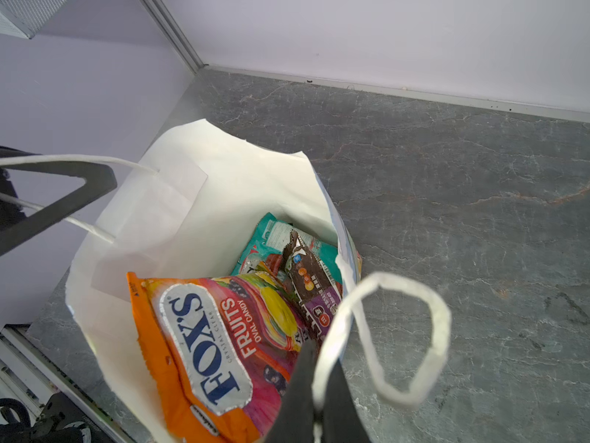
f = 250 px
Question: I'd like to know the distance between the surface at (x=61, y=370) and the surface at (x=497, y=231). No need to be exact.
Answer: about 31 inches

Question: What depth would a depth sensor at the camera report for the surface at (x=48, y=15)? No need to be exact.
Answer: about 15 inches

Question: Relative to the camera, is the surface at (x=364, y=147) farther off than the surface at (x=140, y=338)? (yes/no)
Answer: yes

Question: How far off is the surface at (x=61, y=370) from whoever took this picture? No need to be exact.
Answer: about 20 inches

Question: Am I right that the surface at (x=497, y=231) is closer to the camera than the surface at (x=311, y=330), or not? (yes/no)
Answer: no

